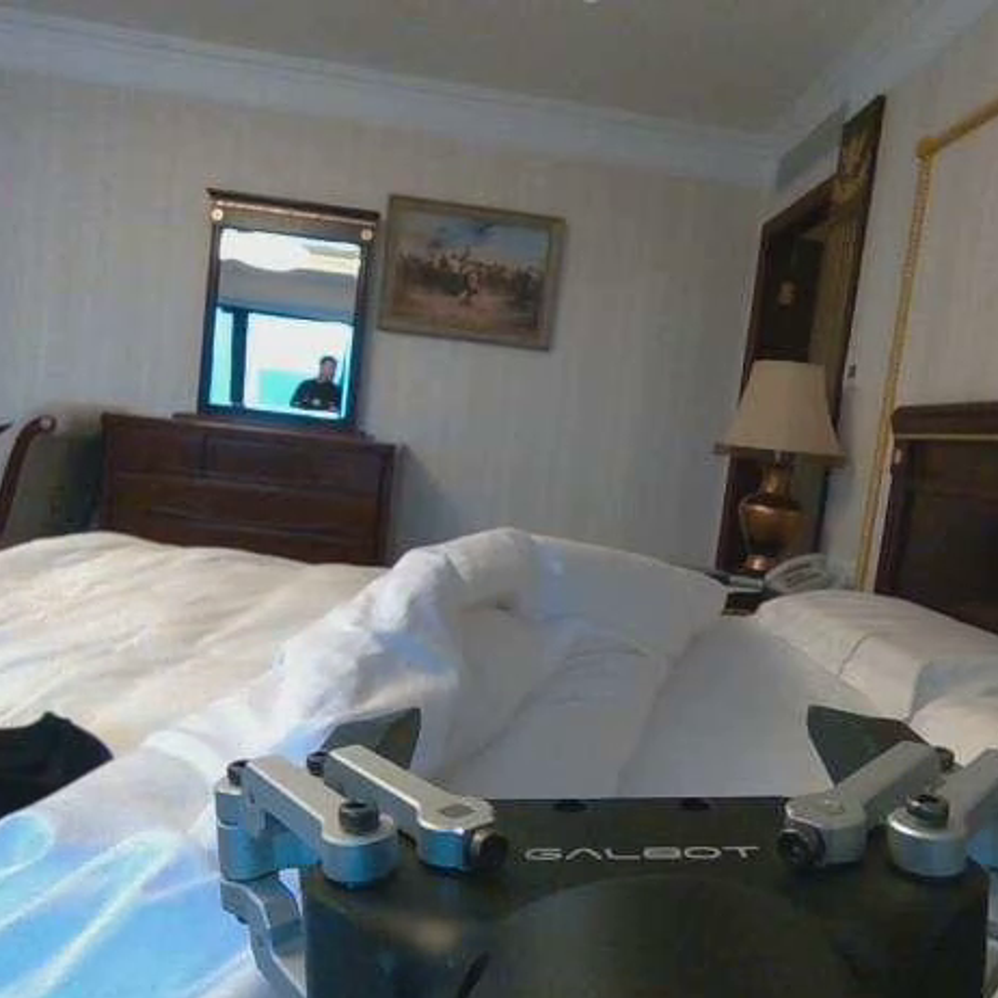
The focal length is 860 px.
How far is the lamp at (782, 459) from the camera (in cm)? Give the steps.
Real span ≈ 56.7 cm
Edge pixels: (763, 362), (798, 536)
Span in pixels = √((798 − 763)² + (536 − 362)²) = 177 px
Depth = focal length × real span / span in pixels = 860 × 56.7 / 177 = 275.5 cm
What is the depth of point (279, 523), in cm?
336.7
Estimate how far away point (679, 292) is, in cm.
390.4
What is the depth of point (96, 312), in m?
3.637
